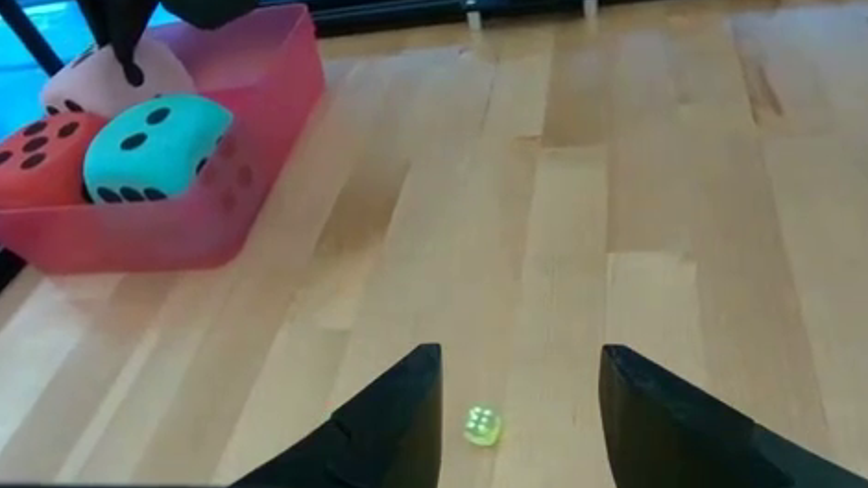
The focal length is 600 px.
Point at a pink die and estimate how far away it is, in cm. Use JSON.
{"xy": [91, 87], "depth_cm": 40.8}
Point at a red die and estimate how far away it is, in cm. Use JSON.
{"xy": [30, 176], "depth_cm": 37.4}
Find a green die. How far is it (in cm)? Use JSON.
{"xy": [484, 424], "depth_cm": 27.8}
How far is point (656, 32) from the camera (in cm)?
47.8
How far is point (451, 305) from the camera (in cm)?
33.5
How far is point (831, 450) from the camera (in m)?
0.243
